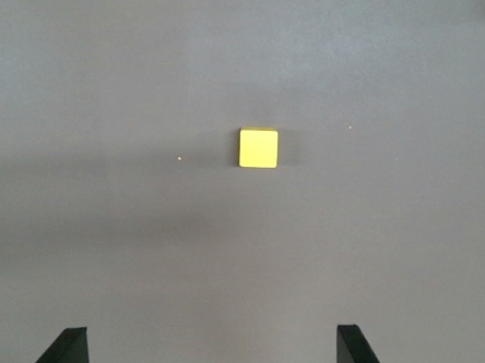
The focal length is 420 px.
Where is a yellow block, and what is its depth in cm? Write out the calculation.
Location: (258, 147)
Opposite edges: (238, 147), (279, 147)
Size in pixels = 279 − 238 = 41 px
Physical size ≈ 5.4 cm
Depth = focal length × physical size ÷ size in pixels = 420 × 5.4 ÷ 41 = 55.3 cm
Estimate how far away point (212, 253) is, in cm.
64.9
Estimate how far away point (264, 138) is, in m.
0.561
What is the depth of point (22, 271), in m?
0.665
